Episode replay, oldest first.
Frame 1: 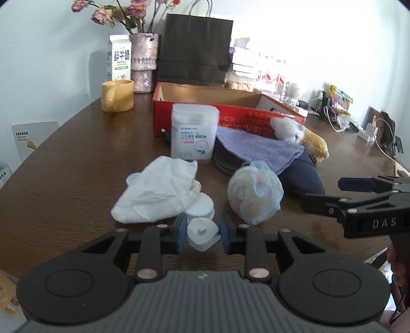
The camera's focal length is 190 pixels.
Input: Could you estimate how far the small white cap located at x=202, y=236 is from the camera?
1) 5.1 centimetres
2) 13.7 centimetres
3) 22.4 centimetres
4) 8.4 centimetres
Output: 2
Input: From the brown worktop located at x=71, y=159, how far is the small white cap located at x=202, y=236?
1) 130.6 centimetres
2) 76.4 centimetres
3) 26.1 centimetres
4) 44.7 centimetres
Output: 3
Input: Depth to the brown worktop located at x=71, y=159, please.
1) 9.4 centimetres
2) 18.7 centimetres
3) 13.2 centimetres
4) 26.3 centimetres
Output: 4
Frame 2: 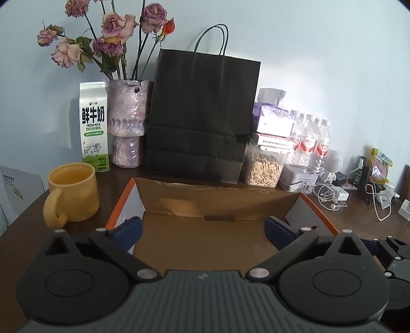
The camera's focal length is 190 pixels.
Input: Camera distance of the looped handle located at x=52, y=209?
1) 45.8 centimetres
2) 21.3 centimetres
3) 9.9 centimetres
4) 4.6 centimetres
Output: 2
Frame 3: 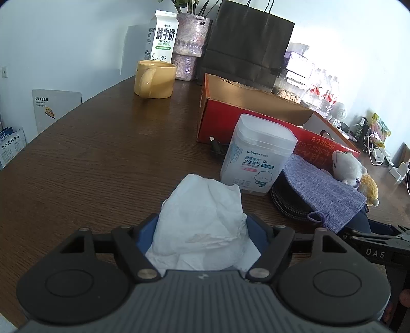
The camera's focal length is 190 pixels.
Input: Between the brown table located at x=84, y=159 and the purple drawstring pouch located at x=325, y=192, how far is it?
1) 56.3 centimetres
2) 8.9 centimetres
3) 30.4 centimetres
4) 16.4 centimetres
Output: 3
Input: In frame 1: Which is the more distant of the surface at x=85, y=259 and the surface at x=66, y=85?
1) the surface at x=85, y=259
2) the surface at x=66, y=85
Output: 2
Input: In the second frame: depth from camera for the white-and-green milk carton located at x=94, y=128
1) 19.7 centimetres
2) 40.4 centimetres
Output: 2
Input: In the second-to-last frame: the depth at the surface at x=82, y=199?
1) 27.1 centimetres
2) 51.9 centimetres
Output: 1
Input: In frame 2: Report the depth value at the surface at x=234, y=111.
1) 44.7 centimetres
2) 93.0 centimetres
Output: 1
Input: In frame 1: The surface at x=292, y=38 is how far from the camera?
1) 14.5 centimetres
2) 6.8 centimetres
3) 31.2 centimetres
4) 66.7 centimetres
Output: 4
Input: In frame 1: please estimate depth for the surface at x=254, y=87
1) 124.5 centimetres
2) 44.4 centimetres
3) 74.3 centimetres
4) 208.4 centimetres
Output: 3
